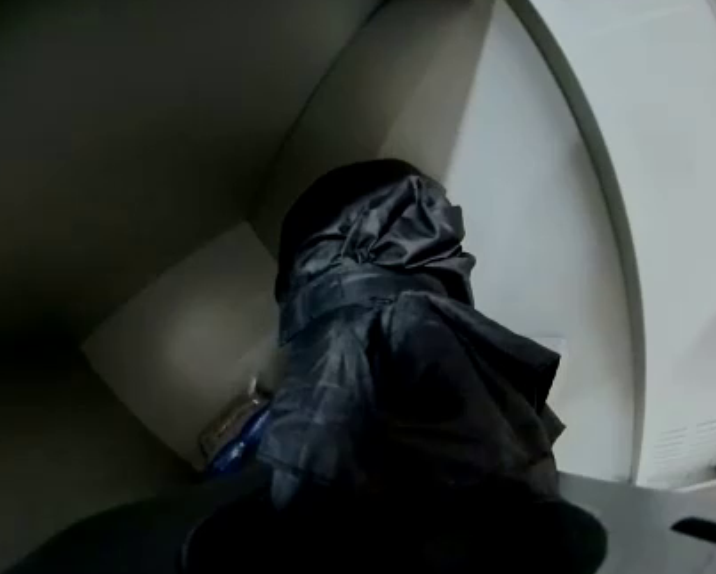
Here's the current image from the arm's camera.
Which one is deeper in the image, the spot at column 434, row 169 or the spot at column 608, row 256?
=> The spot at column 434, row 169
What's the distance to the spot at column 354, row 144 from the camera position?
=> Approx. 0.192m
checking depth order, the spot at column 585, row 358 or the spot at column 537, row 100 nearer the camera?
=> The spot at column 537, row 100
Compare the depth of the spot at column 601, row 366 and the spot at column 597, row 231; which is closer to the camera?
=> The spot at column 597, row 231
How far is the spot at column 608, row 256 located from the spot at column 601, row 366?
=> Approx. 0.088m
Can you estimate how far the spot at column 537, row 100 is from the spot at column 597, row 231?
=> Approx. 0.072m
